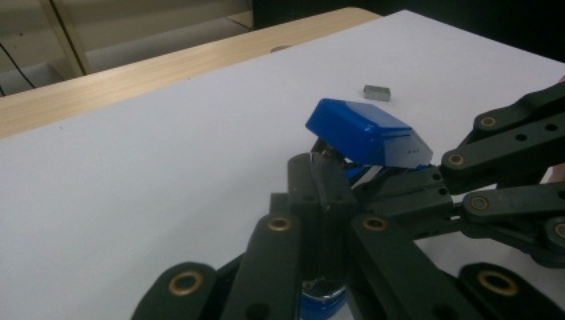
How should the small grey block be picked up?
Pinch it gently by its sides, since it is small.
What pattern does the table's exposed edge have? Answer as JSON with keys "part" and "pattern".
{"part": "table edge", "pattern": "light wood grain"}
How far from the camera would you say point (537, 18) is (centimetres)?
57.0
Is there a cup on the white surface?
No, there is no cup in view on the white surface.
